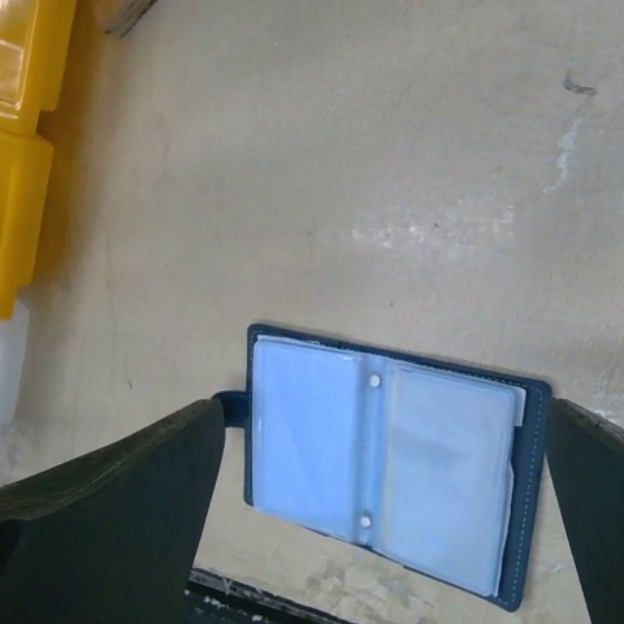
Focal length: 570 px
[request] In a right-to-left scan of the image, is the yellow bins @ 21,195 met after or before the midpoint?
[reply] After
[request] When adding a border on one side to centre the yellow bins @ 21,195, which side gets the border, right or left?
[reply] Left
